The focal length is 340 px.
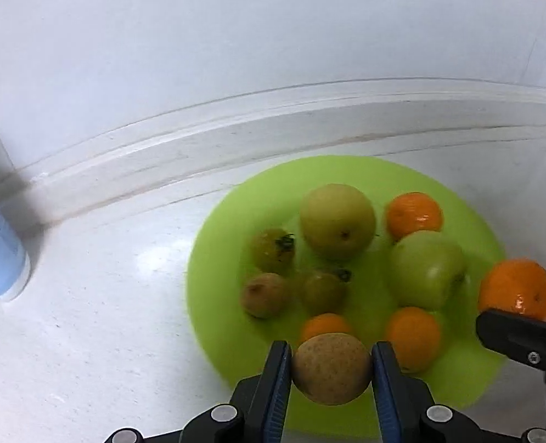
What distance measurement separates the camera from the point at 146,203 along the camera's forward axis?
289 millimetres

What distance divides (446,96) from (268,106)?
0.198 m

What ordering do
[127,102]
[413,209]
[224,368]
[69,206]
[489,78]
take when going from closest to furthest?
[224,368]
[413,209]
[127,102]
[69,206]
[489,78]

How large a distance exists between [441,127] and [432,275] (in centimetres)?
25.2

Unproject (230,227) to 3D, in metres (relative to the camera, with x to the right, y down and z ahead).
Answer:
(-0.030, 0.004, 0.236)

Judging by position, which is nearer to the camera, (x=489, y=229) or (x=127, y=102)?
(x=489, y=229)

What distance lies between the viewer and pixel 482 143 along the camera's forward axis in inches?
13.27

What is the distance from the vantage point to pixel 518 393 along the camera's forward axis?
150 mm

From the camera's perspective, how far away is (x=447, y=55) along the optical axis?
0.970ft

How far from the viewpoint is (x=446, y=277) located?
16.8cm

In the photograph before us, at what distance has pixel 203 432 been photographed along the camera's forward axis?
66 millimetres

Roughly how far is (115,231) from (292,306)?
169mm

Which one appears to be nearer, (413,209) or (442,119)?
(413,209)

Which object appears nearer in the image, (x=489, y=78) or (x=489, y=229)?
(x=489, y=229)

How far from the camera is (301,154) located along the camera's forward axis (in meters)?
0.323

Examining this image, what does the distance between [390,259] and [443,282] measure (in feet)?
0.114

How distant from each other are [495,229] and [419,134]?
14.6 centimetres

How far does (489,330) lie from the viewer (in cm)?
11.7

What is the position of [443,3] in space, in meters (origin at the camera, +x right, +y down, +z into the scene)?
(0.151, -0.221, 0.249)

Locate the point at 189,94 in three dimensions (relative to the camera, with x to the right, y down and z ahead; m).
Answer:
(-0.074, -0.108, 0.268)

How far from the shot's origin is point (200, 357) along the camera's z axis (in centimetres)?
19.1

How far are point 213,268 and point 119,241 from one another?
10.3cm

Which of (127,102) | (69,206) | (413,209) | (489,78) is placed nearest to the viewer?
(413,209)
